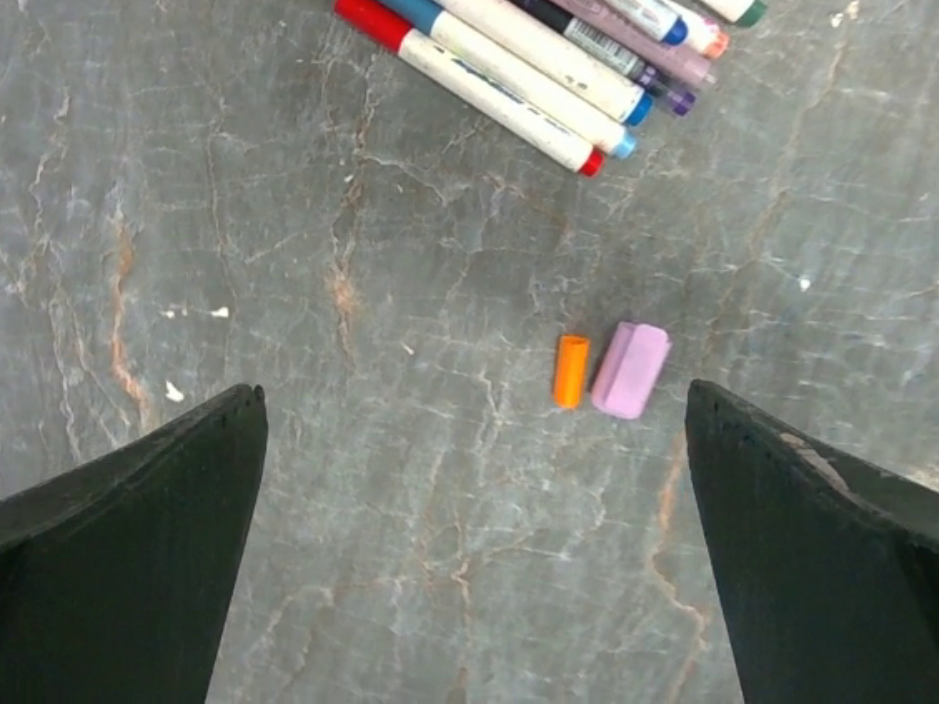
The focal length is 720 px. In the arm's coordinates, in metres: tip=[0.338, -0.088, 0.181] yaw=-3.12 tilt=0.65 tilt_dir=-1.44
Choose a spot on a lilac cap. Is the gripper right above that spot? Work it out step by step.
Lilac cap: at (635, 358)
Spot straight below the gripper: (511, 259)
Error right in the image ≈ 0.053 m
Error up in the image ≈ -0.039 m
Image right, in the arm's axes = (cos(yaw), sin(yaw)) = (cos(-3.12), sin(-3.12)) = (-1.000, -0.022)
Image up, in the arm's axes = (-sin(yaw), cos(yaw)) = (0.022, -1.000)
Move = error right × image right + error up × image up = 0.053 × (-1.000, -0.022) + (-0.039) × (0.022, -1.000) = (-0.054, 0.038) m
Target = tip + move = (0.338, -0.088) + (-0.054, 0.038) = (0.284, -0.050) m
Distance to move = √((-0.054)² + 0.038²) = 0.066 m
Lined up (within 0.02 m)? 0.066 ≥ 0.02, so no
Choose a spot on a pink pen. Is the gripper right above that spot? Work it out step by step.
Pink pen: at (625, 34)
Spot straight below the gripper: (511, 259)
Error right in the image ≈ 0.044 m
Error up in the image ≈ 0.090 m
Image right, in the arm's axes = (cos(yaw), sin(yaw)) = (cos(-3.12), sin(-3.12)) = (-1.000, -0.022)
Image up, in the arm's axes = (-sin(yaw), cos(yaw)) = (0.022, -1.000)
Move = error right × image right + error up × image up = 0.044 × (-1.000, -0.022) + 0.090 × (0.022, -1.000) = (-0.042, -0.091) m
Target = tip + move = (0.338, -0.088) + (-0.042, -0.091) = (0.296, -0.179) m
Distance to move = √((-0.042)² + (-0.091)²) = 0.100 m
Lined up (within 0.02 m)? 0.100 ≥ 0.02, so no
